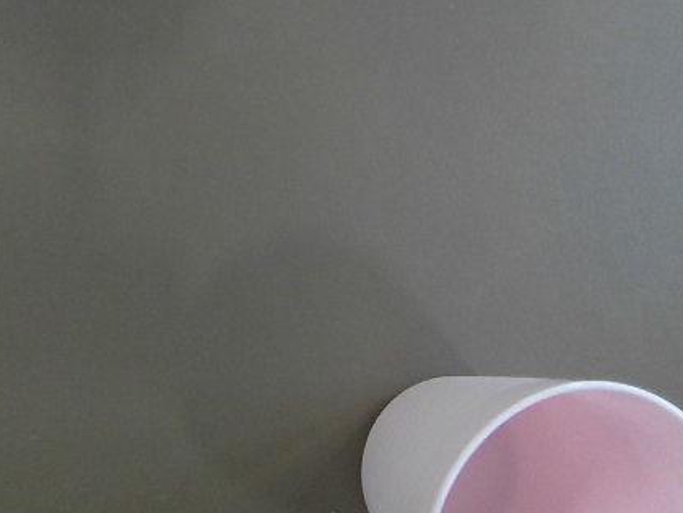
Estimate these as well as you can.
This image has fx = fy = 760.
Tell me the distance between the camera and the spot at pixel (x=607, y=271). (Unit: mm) That's 270 millimeters.
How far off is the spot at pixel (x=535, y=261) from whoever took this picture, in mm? The depth is 263 millimeters.
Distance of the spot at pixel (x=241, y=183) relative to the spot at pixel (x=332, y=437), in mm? My estimate is 85 millimeters.
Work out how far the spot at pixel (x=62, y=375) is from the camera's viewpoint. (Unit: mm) Around 224 millimeters.
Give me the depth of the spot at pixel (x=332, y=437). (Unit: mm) Depth: 244 millimeters.
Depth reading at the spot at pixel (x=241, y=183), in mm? It's about 239 millimeters away.
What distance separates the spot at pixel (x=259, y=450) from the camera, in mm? That's 238 millimeters.
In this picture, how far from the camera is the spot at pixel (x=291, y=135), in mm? Approximately 243 millimeters.
